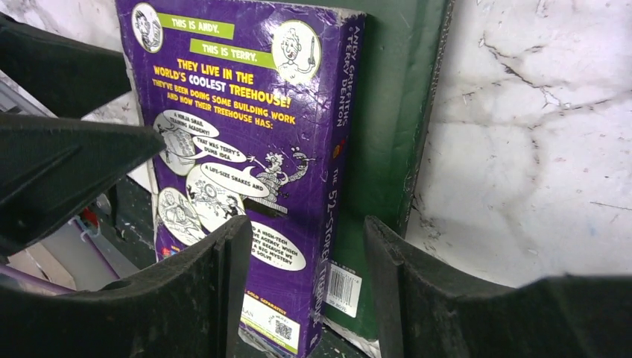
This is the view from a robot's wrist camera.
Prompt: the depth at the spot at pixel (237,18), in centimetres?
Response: about 13.4 centimetres

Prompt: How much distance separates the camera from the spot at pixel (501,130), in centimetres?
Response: about 12.8 centimetres

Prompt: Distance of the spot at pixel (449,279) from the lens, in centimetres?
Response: about 7.4 centimetres

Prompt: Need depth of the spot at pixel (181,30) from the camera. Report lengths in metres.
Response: about 0.153 metres

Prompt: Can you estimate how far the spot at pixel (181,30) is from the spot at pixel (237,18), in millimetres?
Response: about 37 millimetres

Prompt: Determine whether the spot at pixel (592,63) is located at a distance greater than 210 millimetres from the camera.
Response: no

